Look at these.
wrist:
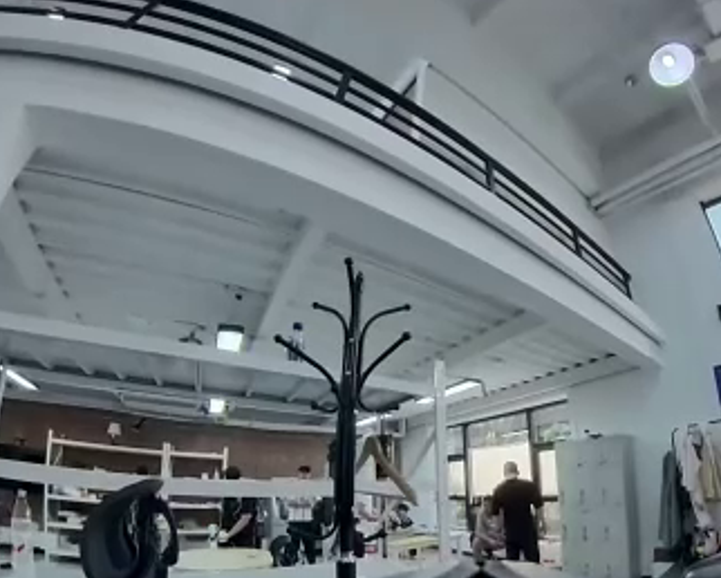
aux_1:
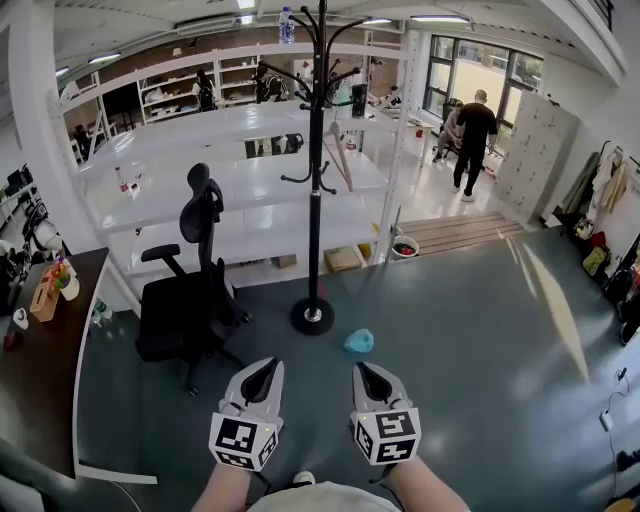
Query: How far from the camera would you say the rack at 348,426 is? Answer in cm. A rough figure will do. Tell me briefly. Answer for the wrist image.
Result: Somewhere near 76 centimeters.
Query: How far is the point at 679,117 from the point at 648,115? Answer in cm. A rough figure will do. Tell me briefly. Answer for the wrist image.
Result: My estimate is 41 centimeters.
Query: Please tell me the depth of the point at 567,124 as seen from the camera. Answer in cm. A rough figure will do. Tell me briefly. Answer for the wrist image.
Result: Approximately 369 centimeters.
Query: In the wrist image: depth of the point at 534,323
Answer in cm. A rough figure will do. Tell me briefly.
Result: Somewhere near 243 centimeters.
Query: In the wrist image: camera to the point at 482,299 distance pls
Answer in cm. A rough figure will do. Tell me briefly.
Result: It's about 247 centimeters away.
